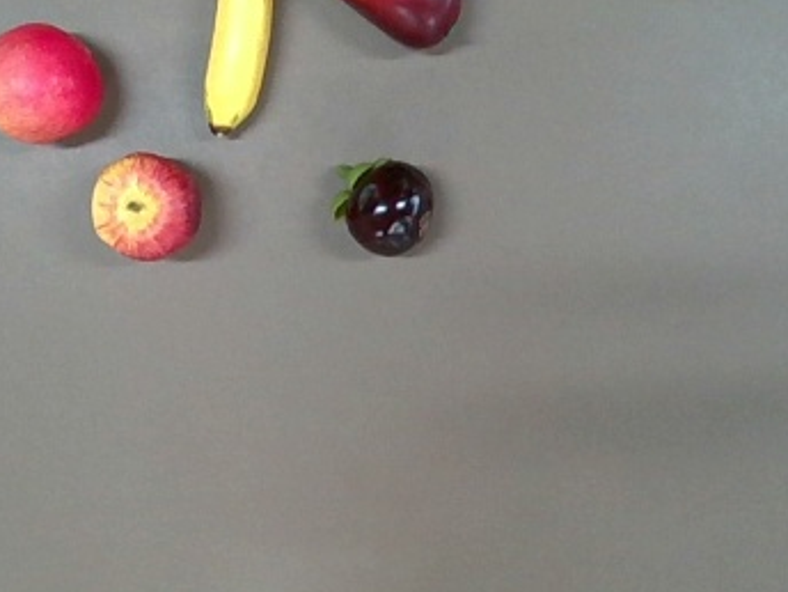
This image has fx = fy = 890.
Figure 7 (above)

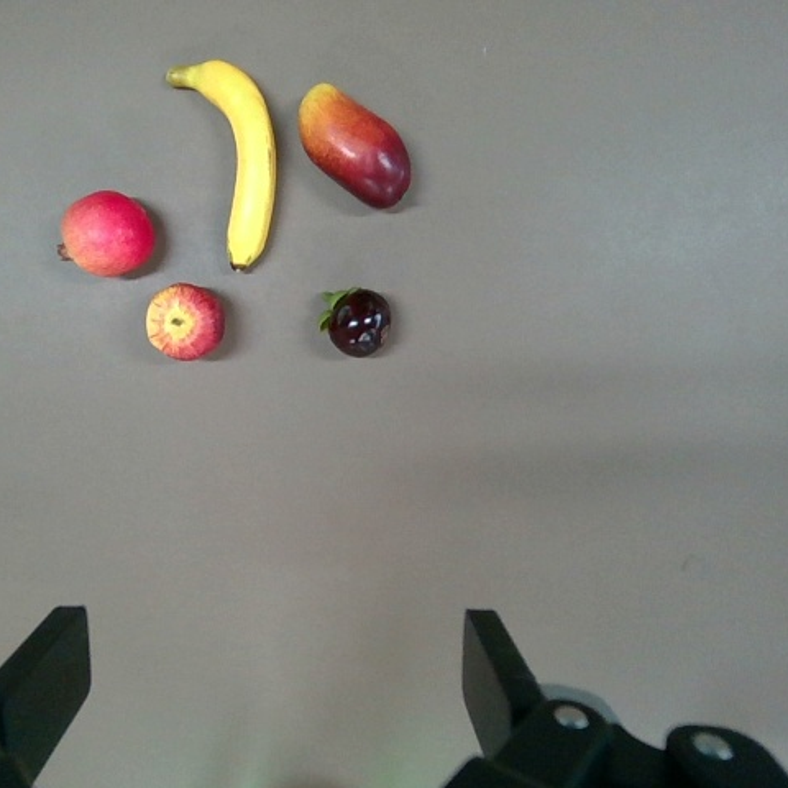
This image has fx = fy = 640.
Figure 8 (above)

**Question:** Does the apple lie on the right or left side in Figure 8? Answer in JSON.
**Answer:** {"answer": "left"}

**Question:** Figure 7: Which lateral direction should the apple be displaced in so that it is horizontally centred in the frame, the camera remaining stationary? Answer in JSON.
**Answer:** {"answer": "right"}

